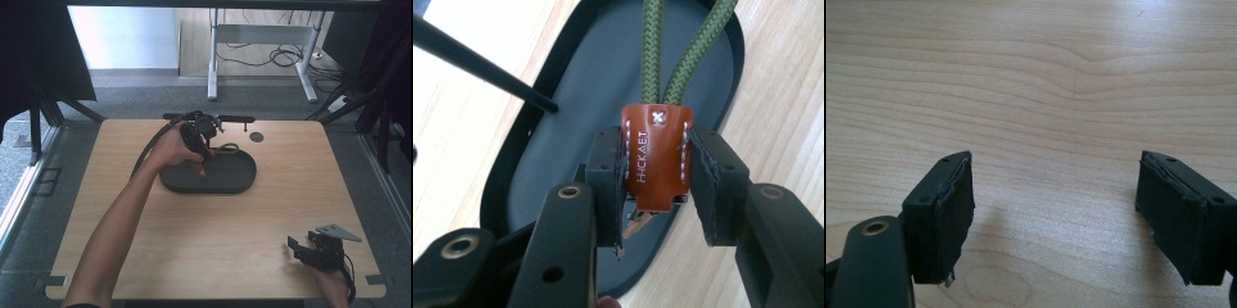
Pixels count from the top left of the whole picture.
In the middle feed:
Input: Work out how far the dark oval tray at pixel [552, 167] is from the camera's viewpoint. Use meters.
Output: 0.265m
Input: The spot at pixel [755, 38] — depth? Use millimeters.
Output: 238mm
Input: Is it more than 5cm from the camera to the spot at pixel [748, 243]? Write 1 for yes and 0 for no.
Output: 1
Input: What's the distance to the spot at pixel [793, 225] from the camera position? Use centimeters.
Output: 6.1cm
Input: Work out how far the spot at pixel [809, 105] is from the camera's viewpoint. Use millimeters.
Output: 226mm
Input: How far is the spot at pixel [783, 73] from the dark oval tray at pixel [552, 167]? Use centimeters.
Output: 22.3cm
